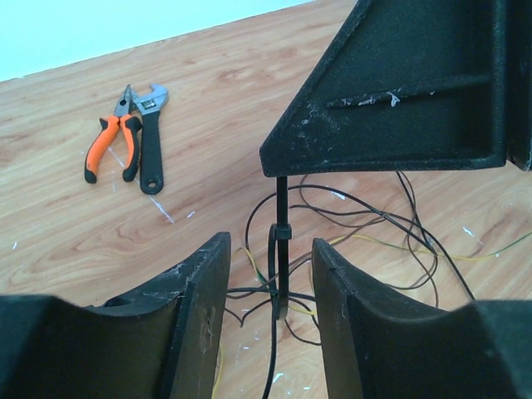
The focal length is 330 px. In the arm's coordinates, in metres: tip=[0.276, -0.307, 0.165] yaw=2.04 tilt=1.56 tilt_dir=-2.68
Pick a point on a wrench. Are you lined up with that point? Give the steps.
Wrench: at (148, 104)
Going straight down, the gripper lands at: (266, 340)
Error right in the picture ≈ -0.163 m
Error up in the picture ≈ 0.284 m
Picture right, in the arm's axes = (cos(yaw), sin(yaw)) = (cos(2.04), sin(2.04)) = (-0.452, 0.892)
Picture up, in the arm's axes = (-sin(yaw), cos(yaw)) = (-0.892, -0.452)
Move = error right × picture right + error up × picture up = -0.163 × (-0.452, 0.892) + 0.284 × (-0.892, -0.452) = (-0.180, -0.274) m
New position = tip + move = (0.276, -0.307) + (-0.180, -0.274) = (0.096, -0.581) m
Length of the move = √((-0.180)² + (-0.274)²) = 0.328 m
Lined up (within 0.02 m)? 0.328 ≥ 0.02, so no
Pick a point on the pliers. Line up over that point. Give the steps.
Pliers: at (122, 120)
Going straight down, the gripper lands at: (266, 340)
Error right in the picture ≈ -0.180 m
Error up in the picture ≈ 0.239 m
Picture right, in the arm's axes = (cos(yaw), sin(yaw)) = (cos(2.04), sin(2.04)) = (-0.452, 0.892)
Picture up, in the arm's axes = (-sin(yaw), cos(yaw)) = (-0.892, -0.452)
Move = error right × picture right + error up × picture up = -0.180 × (-0.452, 0.892) + 0.239 × (-0.892, -0.452) = (-0.132, -0.269) m
New position = tip + move = (0.276, -0.307) + (-0.132, -0.269) = (0.144, -0.576) m
Length of the move = √((-0.132)² + (-0.269)²) = 0.300 m
Lined up before the move (within 0.02 m)? 0.300 ≥ 0.02, so no
